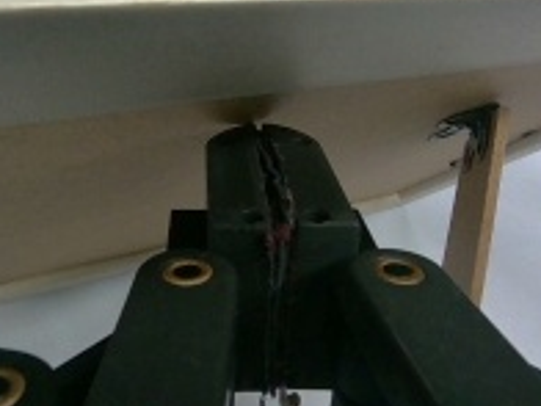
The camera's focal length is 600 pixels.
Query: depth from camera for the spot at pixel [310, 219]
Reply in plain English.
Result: From where the picture was taken, the spot at pixel [310, 219] is about 8.3 cm away.
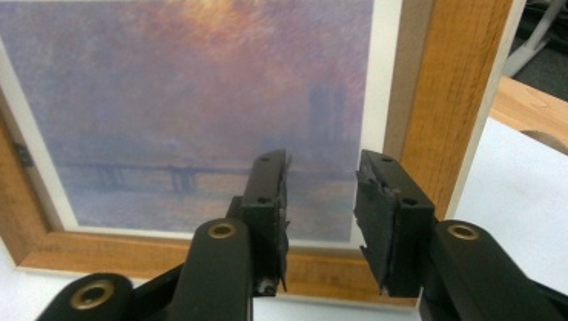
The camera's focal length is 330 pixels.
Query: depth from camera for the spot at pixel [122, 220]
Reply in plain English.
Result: From where the picture was taken, the spot at pixel [122, 220] is about 18.0 cm away.
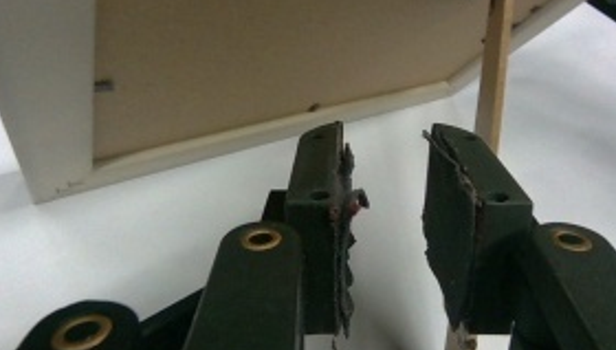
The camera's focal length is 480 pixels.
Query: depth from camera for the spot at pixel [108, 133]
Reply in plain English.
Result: From where the picture was taken, the spot at pixel [108, 133] is about 18.0 cm away.
